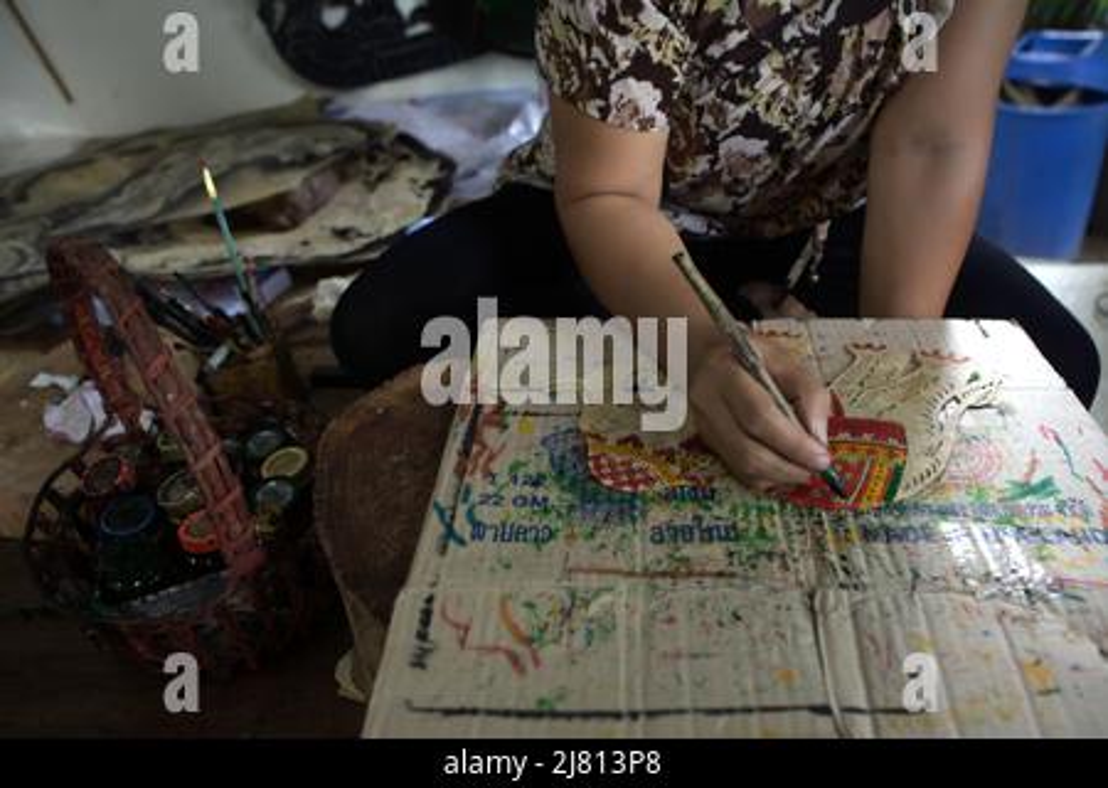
Tell me how far into the scene the colorful puppet design sits, measured from the camera. -> 684 mm
How far off is the woven basket from whoever took this picture? -> 883 mm
Say which is more distant from the camera: the paintbrush @ (x=747, y=353) or the paint jar @ (x=131, y=550). -> the paint jar
From where the camera is, is the black leggings the more distant one compared to pixel (x=464, y=449)? -> yes
What is the distance between the camera and pixel (x=949, y=570)? -> 610 mm
